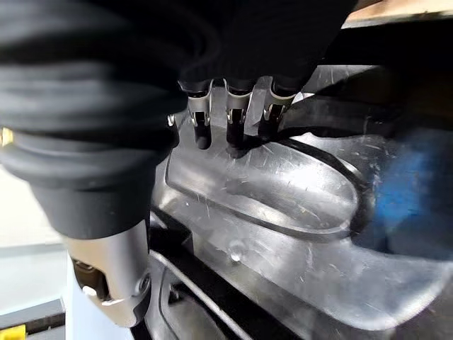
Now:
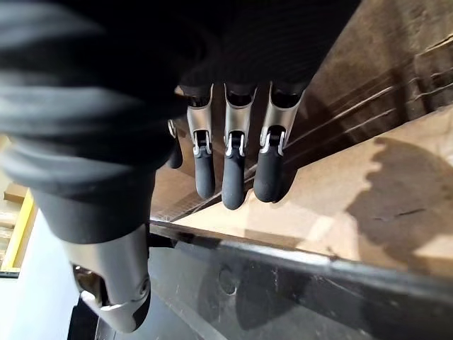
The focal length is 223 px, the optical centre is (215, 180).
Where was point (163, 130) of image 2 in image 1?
on the gripper
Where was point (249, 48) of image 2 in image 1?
on the gripper
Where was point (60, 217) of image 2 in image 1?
on the gripper
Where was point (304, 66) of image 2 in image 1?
on the gripper
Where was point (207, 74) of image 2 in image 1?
on the gripper
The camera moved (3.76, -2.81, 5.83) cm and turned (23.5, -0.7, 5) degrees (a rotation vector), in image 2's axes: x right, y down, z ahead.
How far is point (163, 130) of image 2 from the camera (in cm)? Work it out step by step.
In image 1: it moves with the camera, so can't triangulate
Depth ~ 6.2 cm
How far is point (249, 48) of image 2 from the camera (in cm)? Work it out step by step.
In image 1: it moves with the camera, so can't triangulate
Depth ~ 6.0 cm
